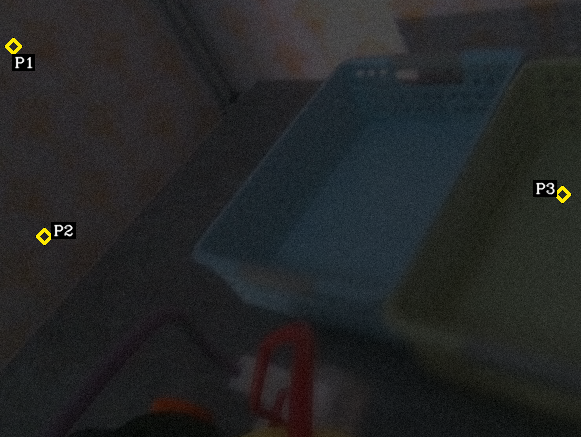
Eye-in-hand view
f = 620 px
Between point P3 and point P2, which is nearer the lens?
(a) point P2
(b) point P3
b

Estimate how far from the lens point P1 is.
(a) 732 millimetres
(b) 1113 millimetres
a

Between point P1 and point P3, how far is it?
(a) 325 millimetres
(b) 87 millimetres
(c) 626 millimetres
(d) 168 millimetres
c

